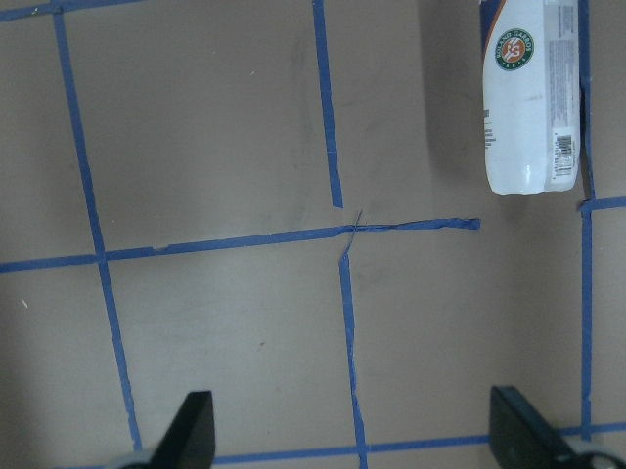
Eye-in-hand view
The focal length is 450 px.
1. please estimate depth for the surface at x=457, y=35
Measure in m. No need to be exact. Digits only.
0.42
2. please estimate depth for the surface at x=256, y=100
Measure in m. No need to be exact. Digits only.
0.43
3. please estimate depth for the surface at x=478, y=394
Measure in m. No need to be exact. Digits only.
0.47
4. please estimate depth for the surface at x=529, y=264
Measure in m. No need to be exact. Digits only.
0.45
